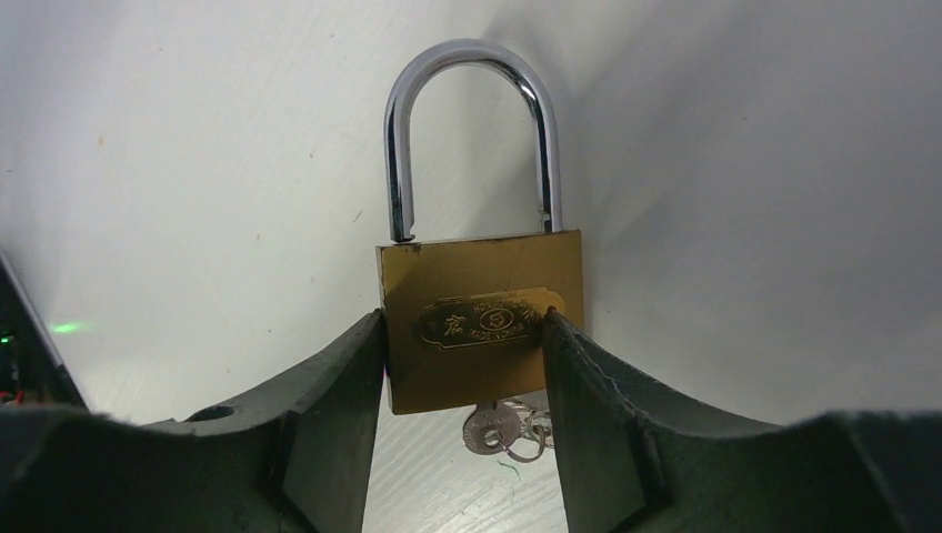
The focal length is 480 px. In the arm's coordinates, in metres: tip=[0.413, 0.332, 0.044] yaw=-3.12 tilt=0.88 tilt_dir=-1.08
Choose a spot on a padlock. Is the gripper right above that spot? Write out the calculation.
Padlock: pixel (472, 291)
Spot straight below the gripper: (463, 322)
Gap right in the picture ≈ 0.003 m
Gap up in the picture ≈ 0.010 m
Picture right, in the arm's axes = (cos(yaw), sin(yaw)) = (cos(-3.12), sin(-3.12)) = (-1.000, -0.022)
Picture up, in the arm's axes = (-sin(yaw), cos(yaw)) = (0.022, -1.000)
Move = gap right · picture right + gap up · picture up = 0.003 · (-1.000, -0.022) + 0.010 · (0.022, -1.000) = (-0.003, -0.010) m
New position = tip + move = (0.413, 0.332) + (-0.003, -0.010) = (0.410, 0.322) m
Length of the move = √((-0.003)² + (-0.010)²) = 0.010 m
Lined up (within 0.02 m)? 0.010 < 0.02, so yes
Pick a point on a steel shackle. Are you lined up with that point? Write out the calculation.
Steel shackle: pixel (456, 52)
Spot straight below the gripper: (463, 322)
Gap right in the picture ≈ -0.014 m
Gap up in the picture ≈ 0.087 m
Picture right, in the arm's axes = (cos(yaw), sin(yaw)) = (cos(-3.12), sin(-3.12)) = (-1.000, -0.022)
Picture up, in the arm's axes = (-sin(yaw), cos(yaw)) = (0.022, -1.000)
Move = gap right · picture right + gap up · picture up = -0.014 · (-1.000, -0.022) + 0.087 · (0.022, -1.000) = (0.016, -0.087) m
New position = tip + move = (0.413, 0.332) + (0.016, -0.087) = (0.429, 0.245) m
Length of the move = √(0.016² + (-0.087)²) = 0.088 m
Lined up (within 0.02 m)? 0.088 ≥ 0.02, so no
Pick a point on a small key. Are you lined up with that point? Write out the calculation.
Small key: pixel (492, 432)
Spot straight below the gripper: (463, 322)
Gap right in the picture ≈ 0.002 m
Gap up in the picture ≈ -0.043 m
Picture right, in the arm's axes = (cos(yaw), sin(yaw)) = (cos(-3.12), sin(-3.12)) = (-1.000, -0.022)
Picture up, in the arm's axes = (-sin(yaw), cos(yaw)) = (0.022, -1.000)
Move = gap right · picture right + gap up · picture up = 0.002 · (-1.000, -0.022) + (-0.043) · (0.022, -1.000) = (-0.003, 0.043) m
New position = tip + move = (0.413, 0.332) + (-0.003, 0.043) = (0.410, 0.375) m
Length of the move = √((-0.003)² + 0.043²) = 0.043 m
Lined up (within 0.02 m)? 0.043 ≥ 0.02, so no
